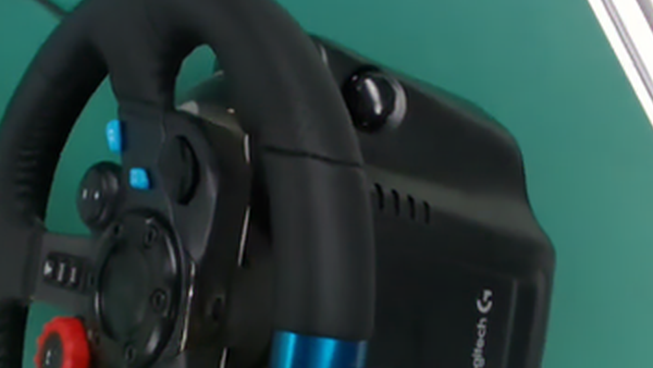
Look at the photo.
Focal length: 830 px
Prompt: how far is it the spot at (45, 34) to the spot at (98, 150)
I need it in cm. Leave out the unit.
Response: 8.1

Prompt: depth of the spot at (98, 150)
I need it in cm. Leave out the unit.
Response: 51.8

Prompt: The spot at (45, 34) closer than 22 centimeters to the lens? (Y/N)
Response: N

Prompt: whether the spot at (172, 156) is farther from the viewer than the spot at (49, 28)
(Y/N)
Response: N

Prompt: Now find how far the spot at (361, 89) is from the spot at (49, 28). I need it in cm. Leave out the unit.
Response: 25.6

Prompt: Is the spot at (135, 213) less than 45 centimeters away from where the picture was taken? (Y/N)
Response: Y

